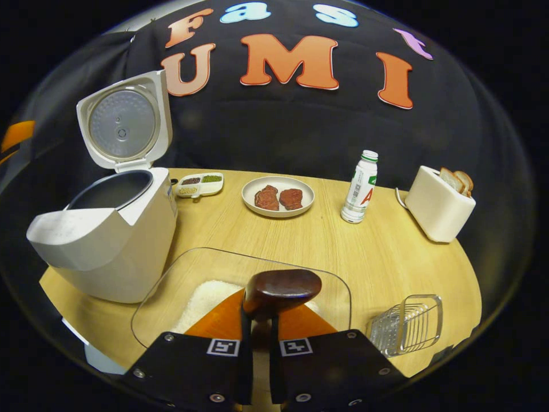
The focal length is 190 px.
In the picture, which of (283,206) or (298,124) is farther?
(298,124)

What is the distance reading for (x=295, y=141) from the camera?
0.688 meters

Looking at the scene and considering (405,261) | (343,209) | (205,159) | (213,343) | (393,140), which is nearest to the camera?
(213,343)

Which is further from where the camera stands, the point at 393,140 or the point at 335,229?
the point at 393,140

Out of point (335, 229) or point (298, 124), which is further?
point (298, 124)

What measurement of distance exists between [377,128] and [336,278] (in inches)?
24.81

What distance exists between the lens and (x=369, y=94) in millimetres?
500

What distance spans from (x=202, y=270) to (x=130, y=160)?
33.1 cm

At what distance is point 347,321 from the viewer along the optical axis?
0.702 feet

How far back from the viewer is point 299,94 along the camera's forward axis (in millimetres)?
564

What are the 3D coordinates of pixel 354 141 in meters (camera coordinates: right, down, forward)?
(0.314, -0.284, 0.632)

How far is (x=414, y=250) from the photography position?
342 mm

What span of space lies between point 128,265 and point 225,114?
28.01 inches

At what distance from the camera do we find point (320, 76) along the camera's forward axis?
1.648ft

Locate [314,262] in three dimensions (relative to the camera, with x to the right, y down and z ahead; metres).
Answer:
(0.078, 0.121, 0.330)

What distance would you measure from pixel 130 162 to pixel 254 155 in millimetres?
515

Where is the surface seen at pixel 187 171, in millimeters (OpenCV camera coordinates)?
(-390, -177, 756)

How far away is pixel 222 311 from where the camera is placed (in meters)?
0.098

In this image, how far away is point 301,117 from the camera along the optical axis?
62.2 centimetres

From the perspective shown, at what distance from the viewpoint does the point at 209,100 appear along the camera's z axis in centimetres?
62.9

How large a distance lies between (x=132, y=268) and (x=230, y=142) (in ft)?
2.241

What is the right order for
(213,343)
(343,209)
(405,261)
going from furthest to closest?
(343,209)
(405,261)
(213,343)

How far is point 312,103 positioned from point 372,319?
0.726m
